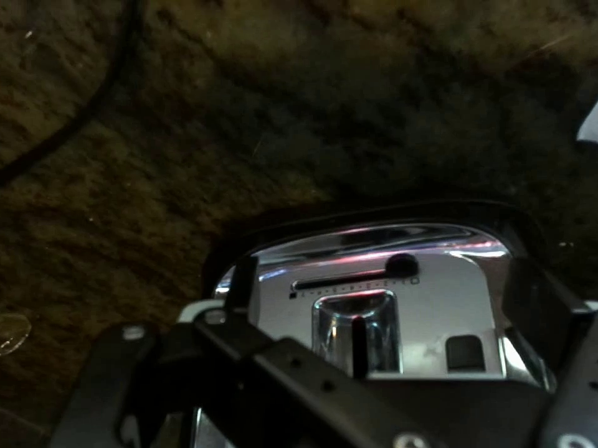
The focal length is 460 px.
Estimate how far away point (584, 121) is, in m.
0.20
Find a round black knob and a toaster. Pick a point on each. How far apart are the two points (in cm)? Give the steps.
Round black knob: pixel (402, 266), depth ≈ 19.2 cm
Toaster: pixel (440, 292), depth ≈ 18.0 cm
Difference across the image ≈ 1.5 cm
Depth difference = 19.2 − 18.0 = 1.2 cm
Total distance = √(difference across the image² + depth difference²) = √(1.5² + 1.2²) = 1.9 cm
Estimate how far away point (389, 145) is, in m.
0.22
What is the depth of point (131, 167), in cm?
23.7
